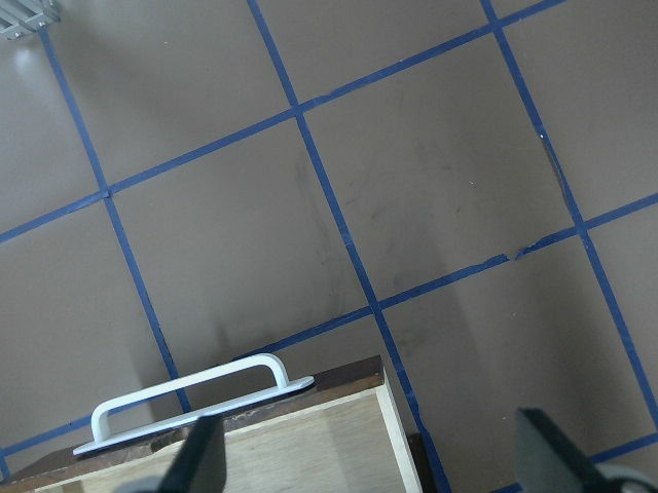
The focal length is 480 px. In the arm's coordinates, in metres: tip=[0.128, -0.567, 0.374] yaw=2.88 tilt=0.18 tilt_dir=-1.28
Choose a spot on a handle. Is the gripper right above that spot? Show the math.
Handle: at (259, 359)
Spot straight below the gripper: (374, 316)
Error right in the image ≈ -0.092 m
Error up in the image ≈ -0.019 m
Image right, in the arm's axes = (cos(yaw), sin(yaw)) = (cos(2.88), sin(2.88)) = (-0.966, 0.259)
Image up, in the arm's axes = (-sin(yaw), cos(yaw)) = (-0.259, -0.966)
Move = error right × image right + error up × image up = -0.092 × (-0.966, 0.259) + (-0.019) × (-0.259, -0.966) = (0.094, -0.005) m
New position = tip + move = (0.128, -0.567) + (0.094, -0.005) = (0.222, -0.572) m
Length of the move = √(0.094² + (-0.005)²) = 0.094 m
Lined up (within 0.02 m)? 0.094 ≥ 0.02, so no
